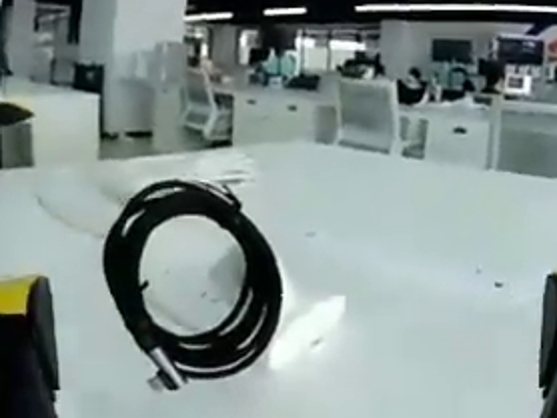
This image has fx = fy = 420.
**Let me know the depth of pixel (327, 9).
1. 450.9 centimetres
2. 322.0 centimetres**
1

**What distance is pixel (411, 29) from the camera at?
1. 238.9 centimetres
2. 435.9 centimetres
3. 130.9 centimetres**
2

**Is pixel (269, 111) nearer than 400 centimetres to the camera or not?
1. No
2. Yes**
2

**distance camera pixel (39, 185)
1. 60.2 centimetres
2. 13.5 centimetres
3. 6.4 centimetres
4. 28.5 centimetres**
1

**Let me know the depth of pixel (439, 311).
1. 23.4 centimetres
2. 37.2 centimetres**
2

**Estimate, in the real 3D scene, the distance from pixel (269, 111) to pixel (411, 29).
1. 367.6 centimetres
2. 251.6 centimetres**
2

